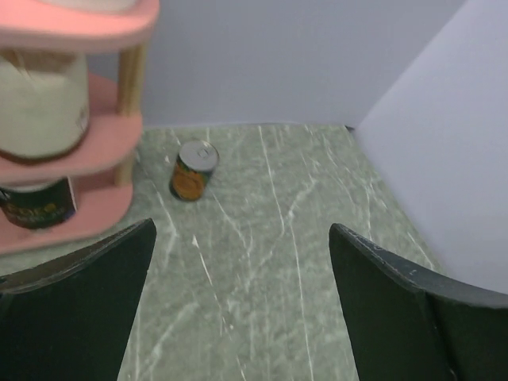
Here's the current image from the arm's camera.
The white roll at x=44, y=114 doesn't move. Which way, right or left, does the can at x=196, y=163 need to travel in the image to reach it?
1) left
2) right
1)

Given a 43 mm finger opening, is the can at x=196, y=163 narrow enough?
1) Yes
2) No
2)

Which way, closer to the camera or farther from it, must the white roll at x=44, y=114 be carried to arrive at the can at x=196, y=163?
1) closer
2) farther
2)

